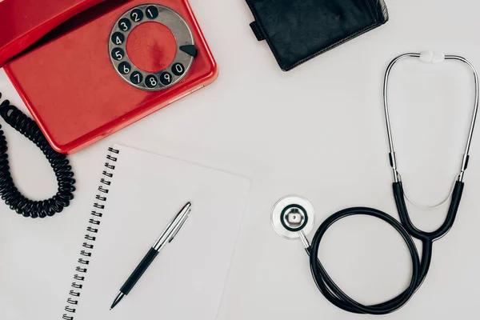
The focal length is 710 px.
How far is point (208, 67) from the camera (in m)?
0.707
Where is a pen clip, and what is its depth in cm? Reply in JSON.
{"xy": [179, 226], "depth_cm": 73.9}
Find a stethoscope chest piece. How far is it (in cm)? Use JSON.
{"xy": [293, 217], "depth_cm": 74.2}
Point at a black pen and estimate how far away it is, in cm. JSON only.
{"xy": [154, 252], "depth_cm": 73.3}
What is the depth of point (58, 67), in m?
0.698
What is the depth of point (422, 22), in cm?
74.8
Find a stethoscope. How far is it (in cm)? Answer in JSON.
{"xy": [303, 217], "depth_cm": 74.3}
